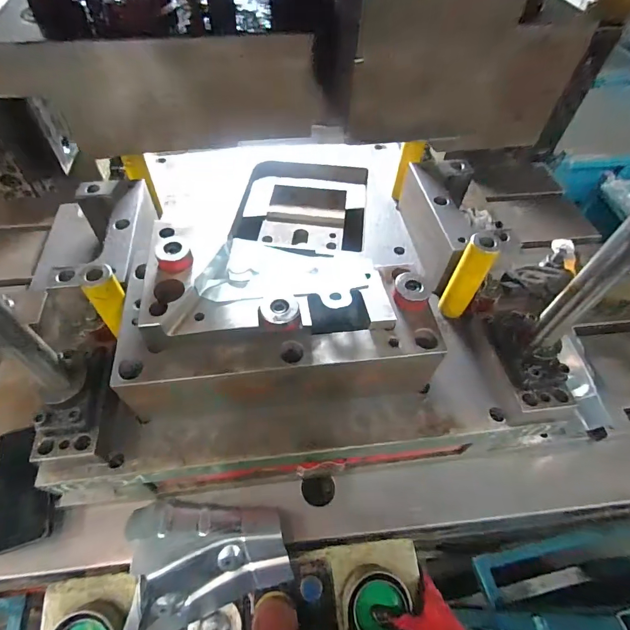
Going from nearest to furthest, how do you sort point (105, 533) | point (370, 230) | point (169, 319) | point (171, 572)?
point (169, 319), point (171, 572), point (105, 533), point (370, 230)

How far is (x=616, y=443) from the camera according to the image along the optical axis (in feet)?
2.078

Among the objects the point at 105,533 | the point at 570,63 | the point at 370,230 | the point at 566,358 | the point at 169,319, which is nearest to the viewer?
the point at 570,63

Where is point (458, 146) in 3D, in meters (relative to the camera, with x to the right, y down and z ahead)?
(0.099, -0.118, 0.273)

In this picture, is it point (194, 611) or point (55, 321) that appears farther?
point (55, 321)

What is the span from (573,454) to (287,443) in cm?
45.9

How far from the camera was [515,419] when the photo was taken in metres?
0.505

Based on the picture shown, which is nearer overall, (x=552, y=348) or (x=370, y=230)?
(x=552, y=348)

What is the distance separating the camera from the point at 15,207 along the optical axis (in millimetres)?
885

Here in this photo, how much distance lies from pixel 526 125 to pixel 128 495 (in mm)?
617

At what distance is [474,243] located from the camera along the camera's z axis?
1.652ft

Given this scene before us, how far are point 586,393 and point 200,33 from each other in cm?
69.9

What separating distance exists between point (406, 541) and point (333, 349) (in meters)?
0.320

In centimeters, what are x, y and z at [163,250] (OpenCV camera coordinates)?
(-17.4, -7.3, 42.7)

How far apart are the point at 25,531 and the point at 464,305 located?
0.680 m

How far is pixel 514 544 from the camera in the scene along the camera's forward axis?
0.893 meters

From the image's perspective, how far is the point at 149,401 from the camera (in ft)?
1.563

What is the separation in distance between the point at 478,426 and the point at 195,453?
36.0 centimetres

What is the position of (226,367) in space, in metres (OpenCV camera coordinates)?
(-0.103, 0.061, 0.431)

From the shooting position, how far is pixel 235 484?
0.542 meters

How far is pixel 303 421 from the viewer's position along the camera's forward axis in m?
0.488

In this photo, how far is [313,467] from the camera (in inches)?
20.51
